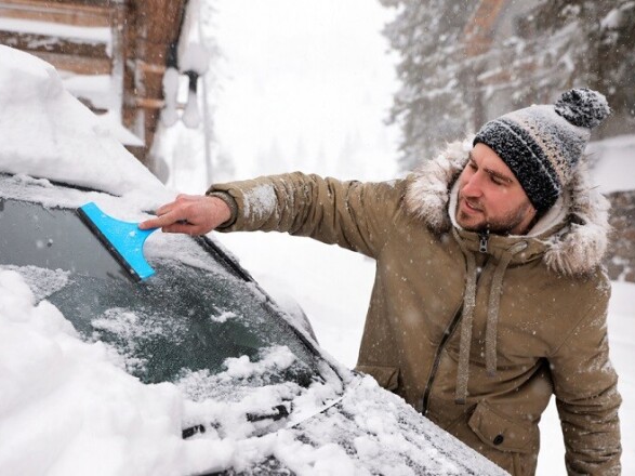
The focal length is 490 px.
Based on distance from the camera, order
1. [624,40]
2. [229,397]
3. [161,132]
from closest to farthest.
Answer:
[229,397] < [624,40] < [161,132]

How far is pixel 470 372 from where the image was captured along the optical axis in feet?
6.39

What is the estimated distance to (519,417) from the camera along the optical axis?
2007 millimetres

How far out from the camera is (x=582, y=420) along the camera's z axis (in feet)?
6.53

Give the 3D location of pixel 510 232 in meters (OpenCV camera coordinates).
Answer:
(0.79, -0.02, 1.97)

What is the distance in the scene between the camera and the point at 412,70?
12121mm

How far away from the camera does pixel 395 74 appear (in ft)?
42.4

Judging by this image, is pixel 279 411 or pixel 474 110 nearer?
pixel 279 411

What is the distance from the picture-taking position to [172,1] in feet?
16.0

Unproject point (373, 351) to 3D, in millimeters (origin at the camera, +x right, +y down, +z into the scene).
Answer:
(255, 512, 2198)

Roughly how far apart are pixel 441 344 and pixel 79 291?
4.39 ft

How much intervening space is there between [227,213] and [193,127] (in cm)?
498

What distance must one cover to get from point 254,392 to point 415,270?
0.97 meters

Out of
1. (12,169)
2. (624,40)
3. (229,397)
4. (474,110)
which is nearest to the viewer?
(229,397)

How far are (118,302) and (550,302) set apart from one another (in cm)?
153

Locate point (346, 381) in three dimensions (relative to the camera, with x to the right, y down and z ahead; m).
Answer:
(0.09, 0.45, 1.52)

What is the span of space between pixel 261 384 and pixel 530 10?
9667 mm

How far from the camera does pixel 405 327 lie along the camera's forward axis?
2.02m

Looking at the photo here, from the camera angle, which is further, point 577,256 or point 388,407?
point 577,256

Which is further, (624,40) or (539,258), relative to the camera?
(624,40)

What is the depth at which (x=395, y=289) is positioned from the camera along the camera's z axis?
2.07m

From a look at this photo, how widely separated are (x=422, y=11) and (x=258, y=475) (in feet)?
40.9

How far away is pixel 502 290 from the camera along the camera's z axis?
1868 millimetres
